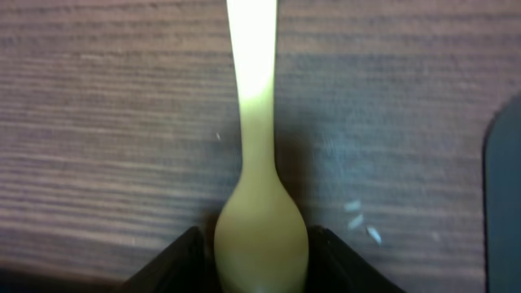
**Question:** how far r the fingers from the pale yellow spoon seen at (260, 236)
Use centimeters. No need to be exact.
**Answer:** 1

